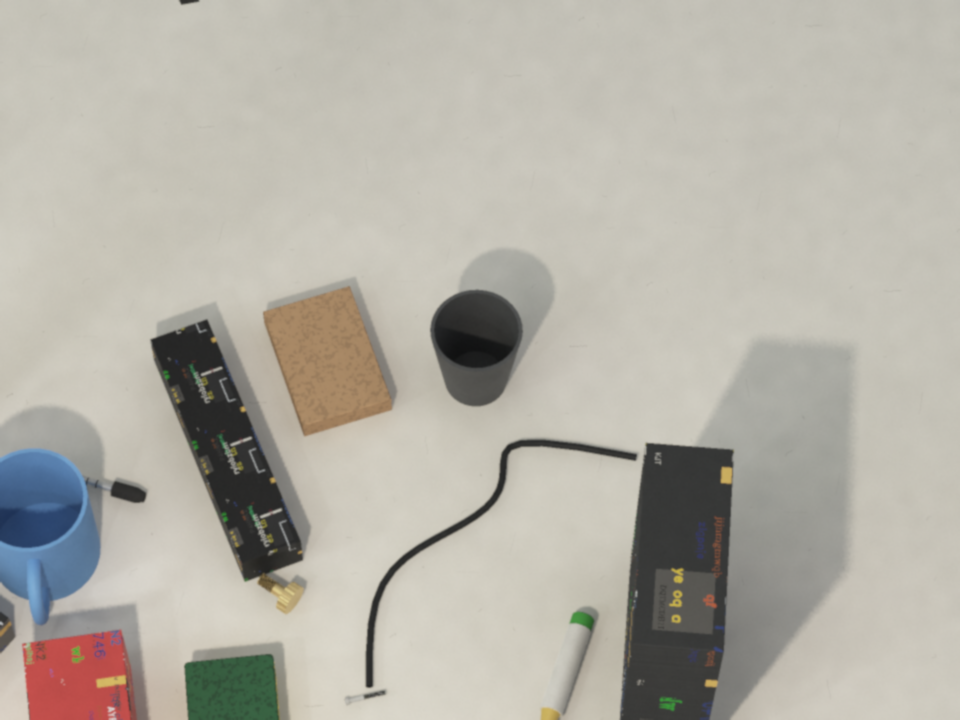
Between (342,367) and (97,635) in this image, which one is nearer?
(97,635)

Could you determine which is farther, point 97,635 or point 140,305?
point 140,305

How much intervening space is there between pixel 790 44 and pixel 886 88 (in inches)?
3.46

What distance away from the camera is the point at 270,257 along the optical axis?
7.941 feet

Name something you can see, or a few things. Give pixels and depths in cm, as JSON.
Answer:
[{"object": "bolt", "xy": [282, 592], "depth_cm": 226.4}]

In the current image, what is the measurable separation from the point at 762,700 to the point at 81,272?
0.64 m

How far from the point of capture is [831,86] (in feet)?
8.19

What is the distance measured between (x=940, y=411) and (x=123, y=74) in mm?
718

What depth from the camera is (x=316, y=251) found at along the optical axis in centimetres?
242.3

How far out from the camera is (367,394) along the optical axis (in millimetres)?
2343

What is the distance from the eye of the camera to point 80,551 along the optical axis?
224.3 cm

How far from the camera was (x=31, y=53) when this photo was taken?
250.6cm

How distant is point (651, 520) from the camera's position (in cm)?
209.5

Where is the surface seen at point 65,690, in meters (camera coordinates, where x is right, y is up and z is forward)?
(-0.296, -0.236, 2.173)

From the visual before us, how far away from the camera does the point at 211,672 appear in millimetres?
2220

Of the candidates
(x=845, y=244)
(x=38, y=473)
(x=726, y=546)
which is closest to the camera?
(x=726, y=546)

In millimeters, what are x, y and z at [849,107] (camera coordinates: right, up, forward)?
(302, 206, 2488)

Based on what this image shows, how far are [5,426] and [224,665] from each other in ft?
0.92
